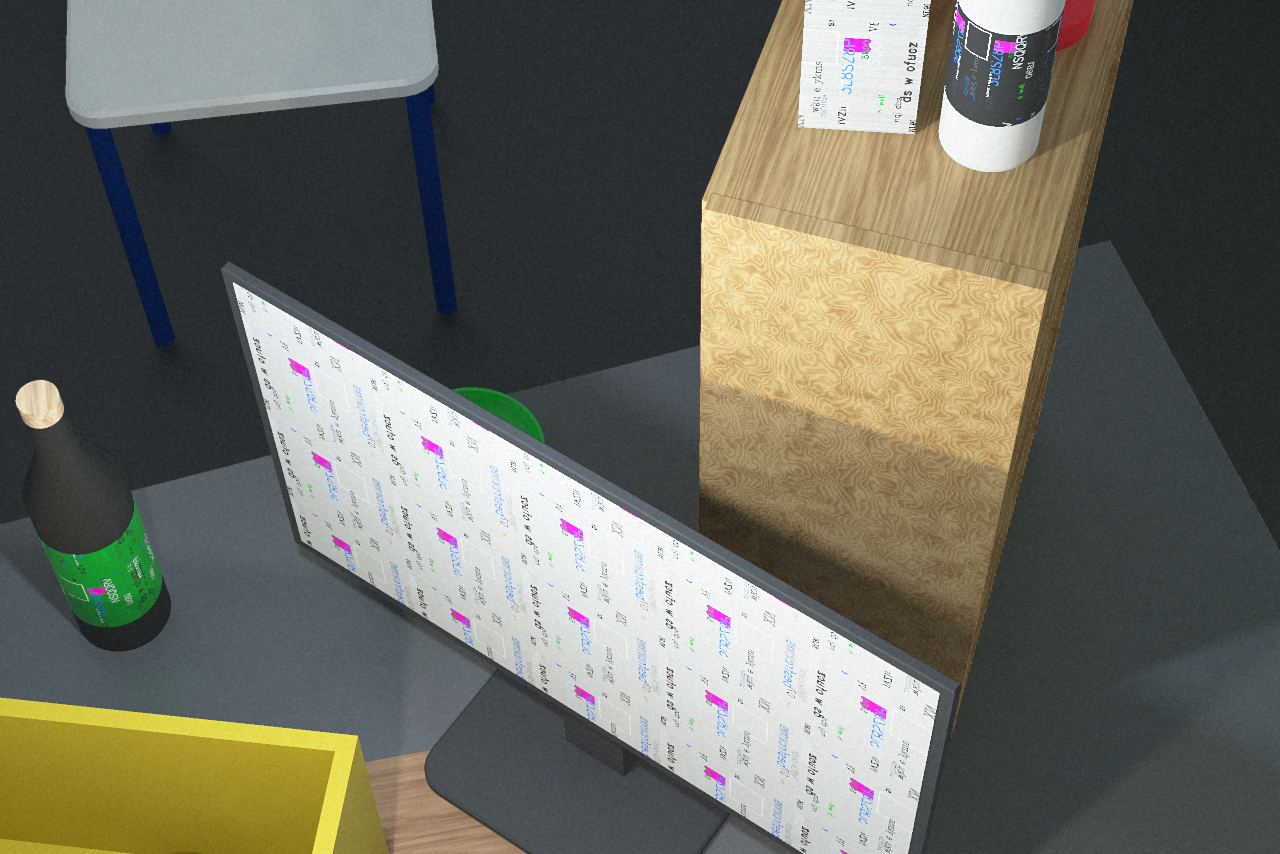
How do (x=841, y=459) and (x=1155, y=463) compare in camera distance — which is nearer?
(x=841, y=459)

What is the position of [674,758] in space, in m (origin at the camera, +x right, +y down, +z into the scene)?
(0.025, 0.238, 1.626)

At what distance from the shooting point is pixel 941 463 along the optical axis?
1.47 meters

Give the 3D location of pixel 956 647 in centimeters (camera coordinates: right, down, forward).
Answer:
(23.0, 16.0, 164.8)

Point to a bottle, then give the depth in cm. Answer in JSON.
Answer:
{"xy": [90, 528], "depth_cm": 167.5}

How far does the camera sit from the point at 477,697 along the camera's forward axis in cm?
178.1

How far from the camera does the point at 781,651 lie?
4.590ft

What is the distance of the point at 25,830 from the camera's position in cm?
170.8

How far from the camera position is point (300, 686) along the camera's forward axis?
1.80 metres

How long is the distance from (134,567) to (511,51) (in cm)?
172.1

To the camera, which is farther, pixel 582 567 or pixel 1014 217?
pixel 582 567

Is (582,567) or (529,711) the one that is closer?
(582,567)

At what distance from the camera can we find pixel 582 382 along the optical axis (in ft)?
6.45

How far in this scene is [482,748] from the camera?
175.6cm

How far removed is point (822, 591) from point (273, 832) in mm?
437

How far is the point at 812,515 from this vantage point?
5.139ft

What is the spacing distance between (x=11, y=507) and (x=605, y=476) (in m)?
1.25

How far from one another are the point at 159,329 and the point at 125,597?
1.28 m
